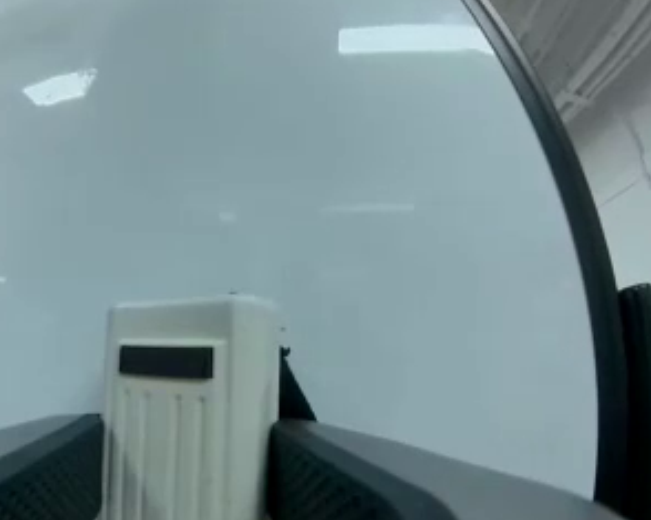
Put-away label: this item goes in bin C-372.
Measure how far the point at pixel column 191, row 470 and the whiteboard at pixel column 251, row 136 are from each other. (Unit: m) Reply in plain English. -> Somewhere around 0.164 m.
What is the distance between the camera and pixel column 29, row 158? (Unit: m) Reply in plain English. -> 0.153 m from the camera.
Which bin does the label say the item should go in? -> The label says it should go in bin C-372.
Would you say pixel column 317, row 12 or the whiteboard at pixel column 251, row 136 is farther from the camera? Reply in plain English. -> Farther: pixel column 317, row 12
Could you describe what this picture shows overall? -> A large, glossy white surface with a dark edge curving down the right side fills most of the view, with bright lights reflected in it. At the bottom, an off-white ribbed block with a black rectangle on it sits between two dark grey, textured gripper fingers. A pale wall and ceiling show in the upper right corner.
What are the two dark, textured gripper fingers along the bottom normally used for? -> They are used for grasping and holding objects.
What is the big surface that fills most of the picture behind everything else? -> A whiteboard, by the look of it
